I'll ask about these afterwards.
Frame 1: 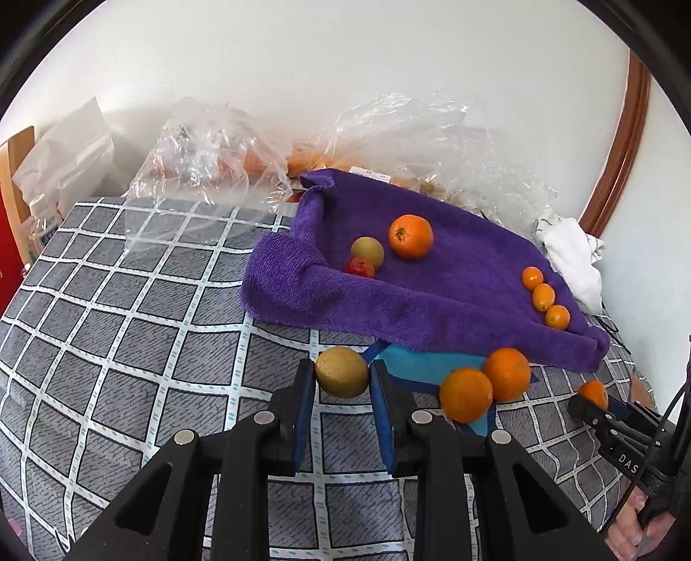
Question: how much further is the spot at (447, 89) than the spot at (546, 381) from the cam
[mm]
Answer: about 132 mm

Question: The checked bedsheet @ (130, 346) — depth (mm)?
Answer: about 119 mm

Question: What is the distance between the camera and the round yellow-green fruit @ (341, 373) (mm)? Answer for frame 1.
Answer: about 108 mm

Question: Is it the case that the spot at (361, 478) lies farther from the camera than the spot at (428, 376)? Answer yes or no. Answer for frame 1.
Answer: no

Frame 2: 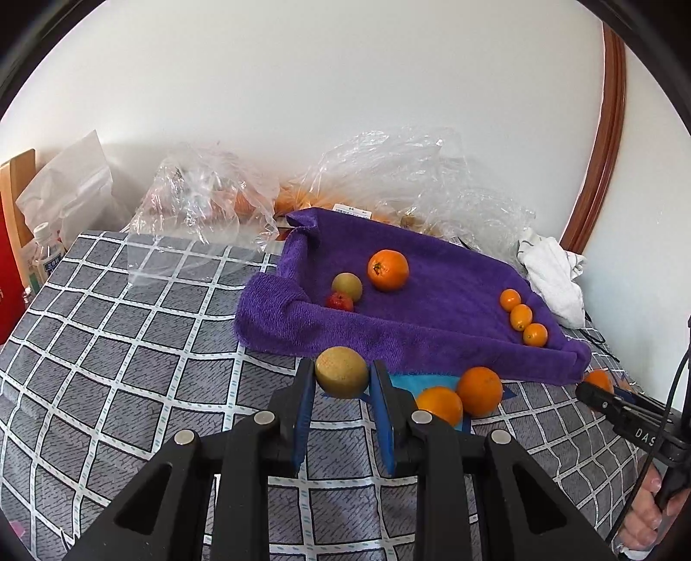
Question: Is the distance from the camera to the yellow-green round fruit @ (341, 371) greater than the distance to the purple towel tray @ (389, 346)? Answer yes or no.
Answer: no

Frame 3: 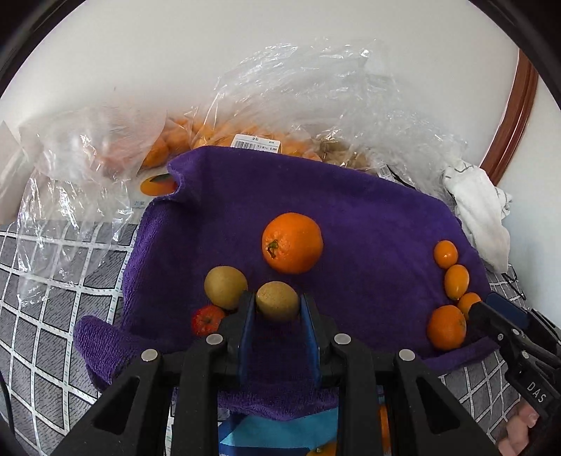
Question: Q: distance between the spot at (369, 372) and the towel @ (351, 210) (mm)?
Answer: about 190 mm

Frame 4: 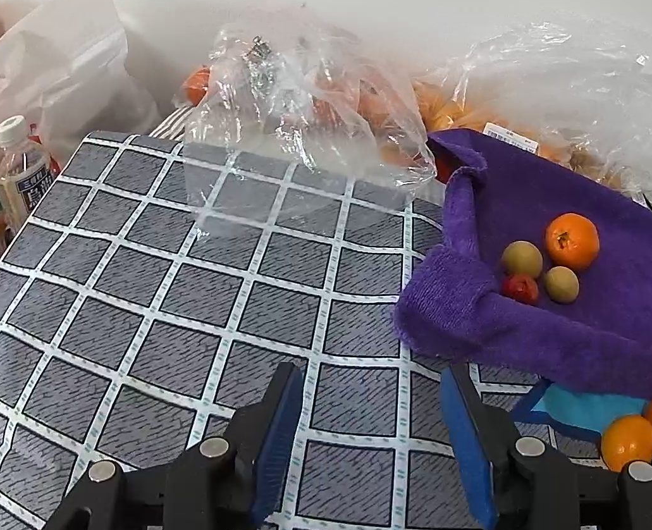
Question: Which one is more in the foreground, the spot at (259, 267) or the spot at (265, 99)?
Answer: the spot at (259, 267)

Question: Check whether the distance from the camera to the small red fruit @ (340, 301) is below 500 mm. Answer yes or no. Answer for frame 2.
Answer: yes

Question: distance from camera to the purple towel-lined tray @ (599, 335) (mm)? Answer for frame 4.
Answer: about 165 mm

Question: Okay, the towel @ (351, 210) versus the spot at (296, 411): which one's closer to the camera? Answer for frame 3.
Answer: the spot at (296, 411)

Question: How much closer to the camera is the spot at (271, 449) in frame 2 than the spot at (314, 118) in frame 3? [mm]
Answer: 194 mm

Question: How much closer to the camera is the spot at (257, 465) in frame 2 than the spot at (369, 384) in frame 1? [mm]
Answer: 54 mm

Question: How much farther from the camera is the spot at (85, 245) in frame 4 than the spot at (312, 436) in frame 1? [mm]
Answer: 82 mm

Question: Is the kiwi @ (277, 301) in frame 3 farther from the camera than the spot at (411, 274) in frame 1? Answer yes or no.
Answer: no

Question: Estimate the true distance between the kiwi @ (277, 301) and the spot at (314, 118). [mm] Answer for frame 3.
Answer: about 259 mm

